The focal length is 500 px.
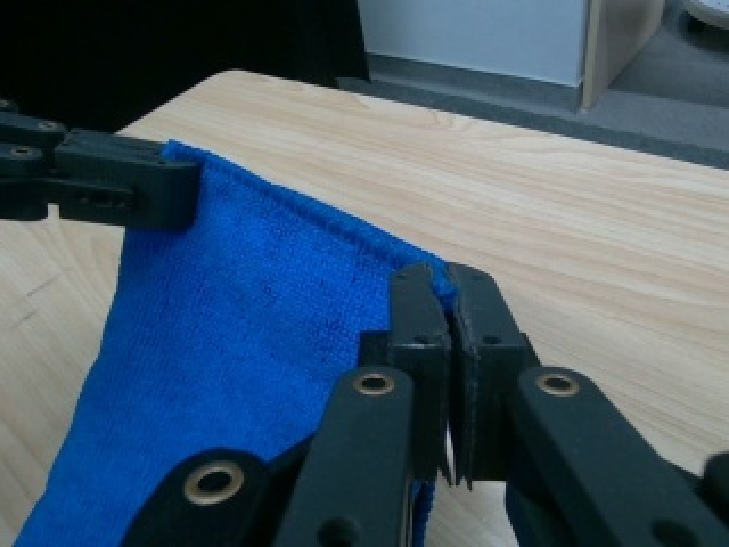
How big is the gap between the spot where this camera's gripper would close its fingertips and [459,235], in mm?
181

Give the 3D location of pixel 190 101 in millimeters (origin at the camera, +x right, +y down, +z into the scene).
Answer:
(-171, -170, 498)

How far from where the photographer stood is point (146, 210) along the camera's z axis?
6.31 inches

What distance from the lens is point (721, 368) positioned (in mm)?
196

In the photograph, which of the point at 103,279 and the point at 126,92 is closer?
the point at 103,279

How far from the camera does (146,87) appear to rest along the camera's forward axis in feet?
3.612

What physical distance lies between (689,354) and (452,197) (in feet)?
0.524

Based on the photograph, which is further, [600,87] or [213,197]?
[600,87]

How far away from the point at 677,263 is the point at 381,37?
65.63 inches

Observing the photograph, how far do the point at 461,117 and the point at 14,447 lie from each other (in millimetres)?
343

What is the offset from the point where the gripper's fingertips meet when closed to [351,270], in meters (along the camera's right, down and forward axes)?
(-0.019, -0.009, 0.028)

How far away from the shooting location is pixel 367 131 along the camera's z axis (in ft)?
1.276

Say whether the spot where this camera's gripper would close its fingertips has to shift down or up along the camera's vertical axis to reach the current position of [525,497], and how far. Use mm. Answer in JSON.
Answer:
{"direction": "down", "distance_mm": 23}

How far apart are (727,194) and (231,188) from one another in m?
0.265

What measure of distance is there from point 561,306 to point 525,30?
1.339 m

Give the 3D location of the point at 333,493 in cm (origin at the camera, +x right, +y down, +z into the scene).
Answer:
(-0.3, 2.2, 4.9)

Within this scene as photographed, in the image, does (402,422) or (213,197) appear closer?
(402,422)

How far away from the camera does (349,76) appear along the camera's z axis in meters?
1.564

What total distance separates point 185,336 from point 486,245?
17.1cm

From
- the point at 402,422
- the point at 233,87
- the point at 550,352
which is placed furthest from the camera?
the point at 233,87

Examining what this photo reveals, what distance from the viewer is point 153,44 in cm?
107.6

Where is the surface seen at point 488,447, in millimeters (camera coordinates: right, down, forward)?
(19, 27, 76)

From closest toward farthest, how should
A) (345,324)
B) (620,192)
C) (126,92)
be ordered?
(345,324) < (620,192) < (126,92)

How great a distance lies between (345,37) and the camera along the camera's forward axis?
4.779ft

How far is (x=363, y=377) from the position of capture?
0.232ft

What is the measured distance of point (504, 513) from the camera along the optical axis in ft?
0.584

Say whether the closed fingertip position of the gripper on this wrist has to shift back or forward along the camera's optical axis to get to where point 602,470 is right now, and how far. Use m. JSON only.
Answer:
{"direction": "back", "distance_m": 0.061}
